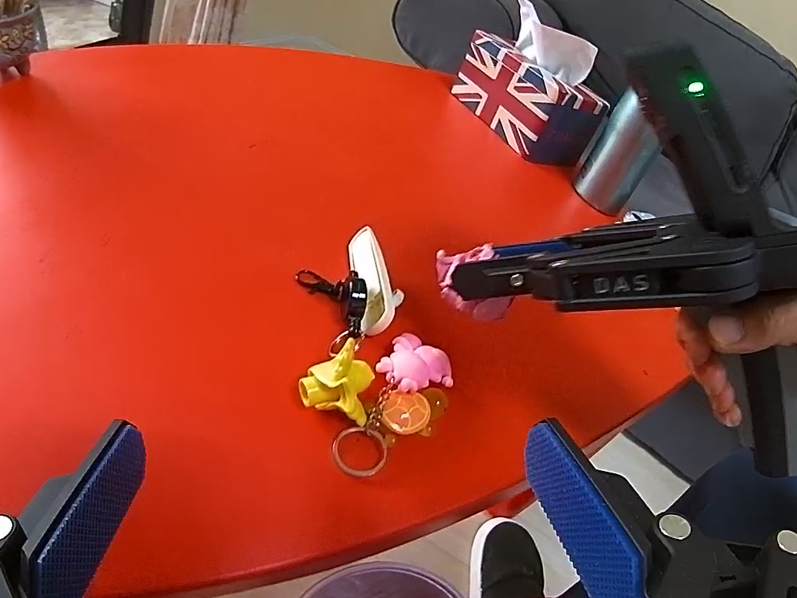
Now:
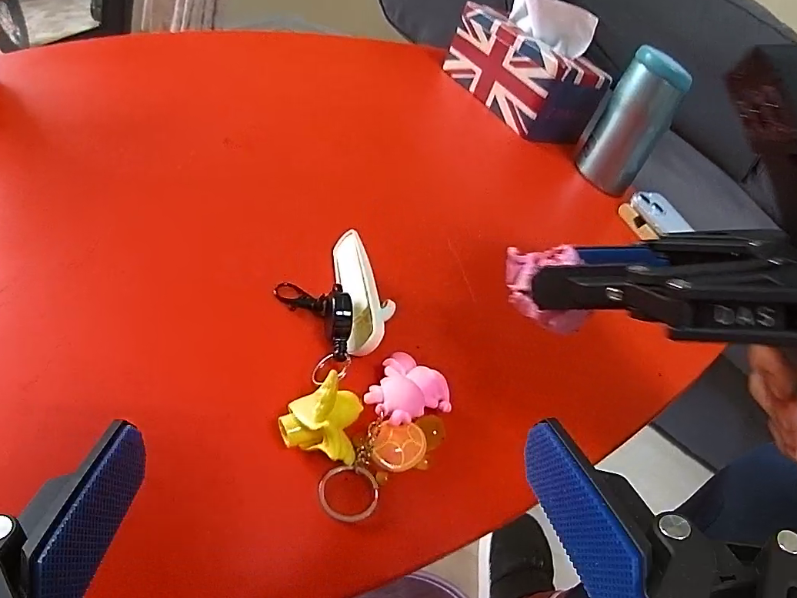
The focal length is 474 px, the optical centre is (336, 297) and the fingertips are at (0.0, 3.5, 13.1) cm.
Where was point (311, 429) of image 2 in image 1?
[330, 387]
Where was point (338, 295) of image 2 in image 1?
[355, 280]
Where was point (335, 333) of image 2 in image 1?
[351, 313]
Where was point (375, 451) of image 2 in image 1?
[384, 414]
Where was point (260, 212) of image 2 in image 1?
[283, 208]
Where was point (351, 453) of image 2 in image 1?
[363, 416]
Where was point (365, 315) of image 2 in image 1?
[377, 299]
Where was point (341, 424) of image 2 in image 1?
[355, 389]
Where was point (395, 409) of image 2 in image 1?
[403, 377]
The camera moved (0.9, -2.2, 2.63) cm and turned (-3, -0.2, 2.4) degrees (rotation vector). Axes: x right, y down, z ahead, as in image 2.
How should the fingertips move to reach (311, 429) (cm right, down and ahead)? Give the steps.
In image 1: (330, 387)
Lens distortion: small
With the camera's turn undone = (330, 387) rotated by (3, 0.2, -2.4) degrees = (335, 362)
Parallax in y = 362 - 429 = -67 px
Pixels from centre = 362 - 297 = 65 px
Depth = (focal length * move down - pixels from centre * move ahead) / parallax = (474 * (-2.2) - 65 * 2.63) / (-67) = (-1042.8 - 170.95) / (-67) = -1213.75 / (-67) = 18.1 cm
Right of the camera ~ -0.9 cm
Down from the camera ~ 5.2 cm
From the fingertips = (right, down, depth) - fingertips = (-0.9, 5.2, 18.1) - (0.0, 3.5, 13.1) = (-0.9, 1.7, 5.0) cm
Between the fingers? no
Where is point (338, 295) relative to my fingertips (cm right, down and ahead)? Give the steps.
In image 1: (355, 280)
Lens distortion: small
With the camera's turn undone = (355, 280) rotated by (3, 0.2, -2.4) degrees = (355, 254)
Parallax in y = 254 - 295 = -41 px
Pixels from centre = 254 - 297 = -43 px
Depth = (focal length * move down - pixels from centre * move ahead) / parallax = (474 * (-2.2) - (-43) * 2.63) / (-41) = (-1042.8 - (-113.09)) / (-41) = -929.71 / (-41) = 22.7 cm
Right of the camera = (x - centre x) * depth / focal length = (338 - 336) * 22.7 / 474 = 0.1 cm
Down from the camera = (y - centre y) * depth / focal length = (295 - 297) * 22.7 / 474 = -0.1 cm
From the fingertips = (right, down, depth) - fingertips = (0.1, -0.1, 22.7) - (0.0, 3.5, 13.1) = (0.1, -3.6, 9.6) cm
Between the fingers? no
